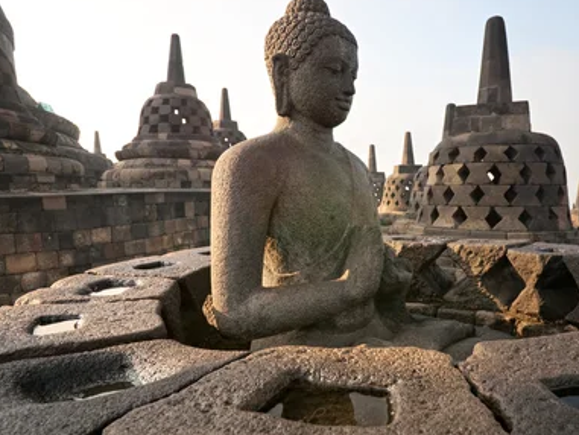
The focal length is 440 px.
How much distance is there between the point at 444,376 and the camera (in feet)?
3.85

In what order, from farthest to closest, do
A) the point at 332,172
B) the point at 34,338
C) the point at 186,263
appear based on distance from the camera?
the point at 186,263, the point at 332,172, the point at 34,338

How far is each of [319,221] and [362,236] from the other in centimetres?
21

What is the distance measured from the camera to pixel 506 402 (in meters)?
1.00

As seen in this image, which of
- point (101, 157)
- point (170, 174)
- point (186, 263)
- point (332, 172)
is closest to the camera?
point (332, 172)

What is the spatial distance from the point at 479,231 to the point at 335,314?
12.1 feet

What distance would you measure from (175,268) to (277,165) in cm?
125

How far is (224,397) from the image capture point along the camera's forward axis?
3.59 feet

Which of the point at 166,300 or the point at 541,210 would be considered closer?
the point at 166,300

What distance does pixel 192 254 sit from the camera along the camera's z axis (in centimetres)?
338

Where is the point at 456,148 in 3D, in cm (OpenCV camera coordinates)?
(205, -84, 527)

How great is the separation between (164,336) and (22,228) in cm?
499

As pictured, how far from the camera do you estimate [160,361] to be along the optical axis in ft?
4.59

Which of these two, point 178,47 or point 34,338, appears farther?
point 178,47

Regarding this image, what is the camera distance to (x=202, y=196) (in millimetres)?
9367

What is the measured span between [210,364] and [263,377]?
203 mm

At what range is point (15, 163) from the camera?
21.5ft

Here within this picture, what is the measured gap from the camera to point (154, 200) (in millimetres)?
7939

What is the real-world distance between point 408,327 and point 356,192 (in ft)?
2.45

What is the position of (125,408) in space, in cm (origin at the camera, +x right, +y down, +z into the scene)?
(-39, 46, 107)

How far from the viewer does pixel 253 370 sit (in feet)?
4.07

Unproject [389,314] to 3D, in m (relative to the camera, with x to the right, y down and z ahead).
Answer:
(0.53, 0.51, 2.24)
